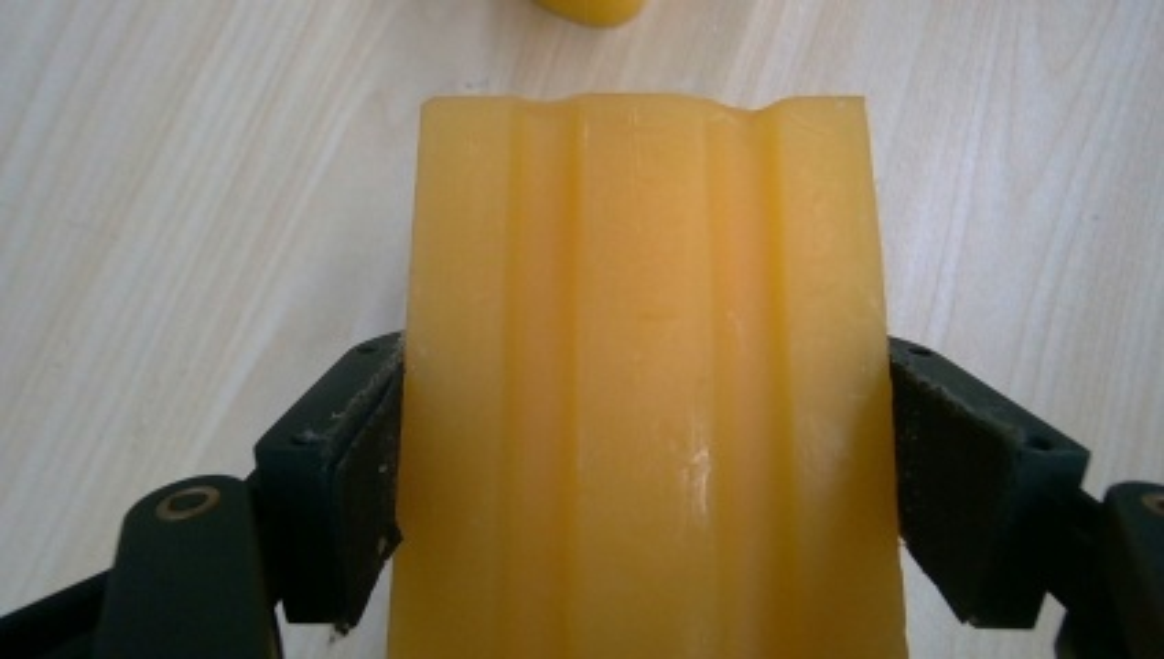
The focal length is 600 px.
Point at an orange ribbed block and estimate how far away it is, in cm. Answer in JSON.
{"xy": [649, 503], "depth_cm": 7.5}
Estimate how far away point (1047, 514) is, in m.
0.065
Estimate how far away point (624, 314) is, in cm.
7.8
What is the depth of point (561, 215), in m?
0.082
